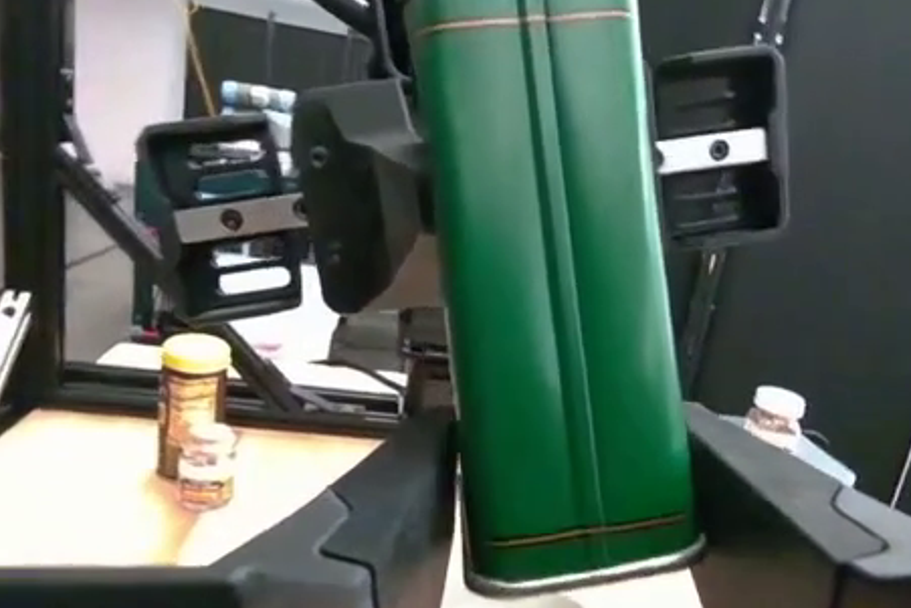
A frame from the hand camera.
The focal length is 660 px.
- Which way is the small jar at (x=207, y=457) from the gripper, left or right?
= left
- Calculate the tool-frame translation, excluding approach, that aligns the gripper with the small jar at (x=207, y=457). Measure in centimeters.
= 22.3 to the left, then 20.7 down
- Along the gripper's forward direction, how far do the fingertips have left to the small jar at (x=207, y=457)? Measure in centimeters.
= 31.3
